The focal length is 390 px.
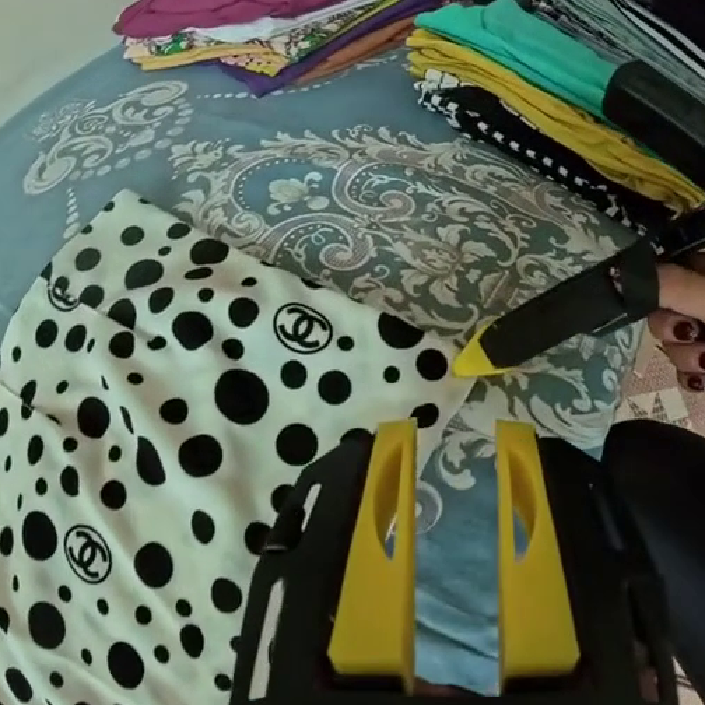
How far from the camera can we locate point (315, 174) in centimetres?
56.4

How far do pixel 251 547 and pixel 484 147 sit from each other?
0.68 m

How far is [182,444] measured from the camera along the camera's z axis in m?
0.36

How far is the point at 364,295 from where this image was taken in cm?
45.8

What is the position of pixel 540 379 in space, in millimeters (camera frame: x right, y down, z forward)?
(205, 25, 401)

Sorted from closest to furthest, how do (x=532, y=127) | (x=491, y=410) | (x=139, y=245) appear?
(x=491, y=410), (x=139, y=245), (x=532, y=127)

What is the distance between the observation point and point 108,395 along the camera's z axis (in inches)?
14.84

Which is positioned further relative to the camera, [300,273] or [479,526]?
[300,273]

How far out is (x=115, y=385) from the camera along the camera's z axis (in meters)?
0.38

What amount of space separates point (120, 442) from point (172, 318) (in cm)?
13.8

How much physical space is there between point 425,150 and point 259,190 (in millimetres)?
266

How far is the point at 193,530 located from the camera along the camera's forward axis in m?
0.34

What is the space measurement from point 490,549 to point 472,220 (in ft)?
1.40

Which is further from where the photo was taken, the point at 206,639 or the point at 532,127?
the point at 532,127

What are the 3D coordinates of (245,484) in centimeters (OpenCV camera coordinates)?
(-10.6, 11.9, 36.0)

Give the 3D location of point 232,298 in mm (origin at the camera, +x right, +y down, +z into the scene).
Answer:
(-132, -62, 438)

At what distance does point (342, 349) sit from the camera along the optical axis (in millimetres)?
416

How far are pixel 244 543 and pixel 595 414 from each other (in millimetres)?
395

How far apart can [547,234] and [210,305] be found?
0.45 metres

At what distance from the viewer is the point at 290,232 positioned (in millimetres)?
508

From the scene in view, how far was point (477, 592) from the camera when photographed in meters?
0.30

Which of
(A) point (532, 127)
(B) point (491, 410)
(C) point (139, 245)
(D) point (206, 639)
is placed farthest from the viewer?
(A) point (532, 127)
